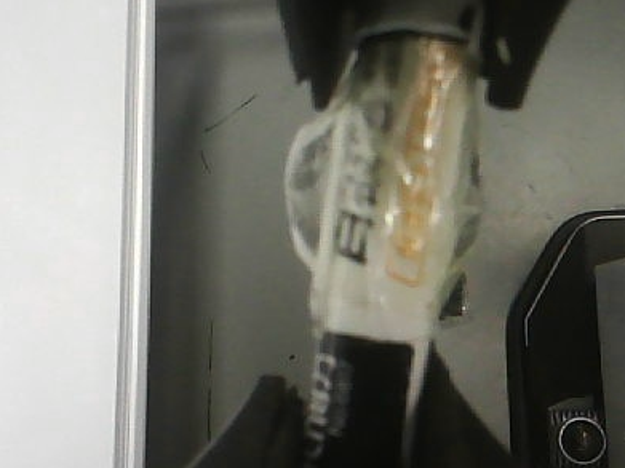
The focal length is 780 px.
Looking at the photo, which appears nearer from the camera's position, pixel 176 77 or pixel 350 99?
pixel 350 99

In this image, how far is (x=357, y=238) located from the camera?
0.105 m

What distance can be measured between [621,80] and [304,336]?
57.3 centimetres

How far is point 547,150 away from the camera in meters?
1.093

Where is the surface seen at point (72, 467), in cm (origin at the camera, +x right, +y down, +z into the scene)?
(-11.6, 11.3, 38.7)

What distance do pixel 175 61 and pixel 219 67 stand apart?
70 mm

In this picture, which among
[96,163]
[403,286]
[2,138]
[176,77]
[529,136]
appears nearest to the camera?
[403,286]

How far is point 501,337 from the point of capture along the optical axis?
3.439ft

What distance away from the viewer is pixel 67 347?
39.4 centimetres

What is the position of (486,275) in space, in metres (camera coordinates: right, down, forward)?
(0.241, 0.057, 1.071)

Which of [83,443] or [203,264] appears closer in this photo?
[83,443]

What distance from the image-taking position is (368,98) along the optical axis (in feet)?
0.352

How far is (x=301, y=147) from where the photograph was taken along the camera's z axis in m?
0.123

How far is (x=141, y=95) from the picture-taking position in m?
0.447

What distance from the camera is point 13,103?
39.0cm

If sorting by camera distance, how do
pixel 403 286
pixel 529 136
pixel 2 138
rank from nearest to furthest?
pixel 403 286 < pixel 2 138 < pixel 529 136

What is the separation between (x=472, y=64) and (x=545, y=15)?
0.60 inches

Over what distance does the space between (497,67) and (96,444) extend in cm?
34.7

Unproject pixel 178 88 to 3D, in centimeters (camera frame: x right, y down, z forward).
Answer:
(-20.3, -22.0, 121.2)

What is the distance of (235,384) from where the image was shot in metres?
1.106

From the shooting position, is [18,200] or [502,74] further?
[18,200]

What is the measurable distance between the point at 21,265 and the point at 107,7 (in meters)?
0.154

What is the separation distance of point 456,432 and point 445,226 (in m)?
0.028
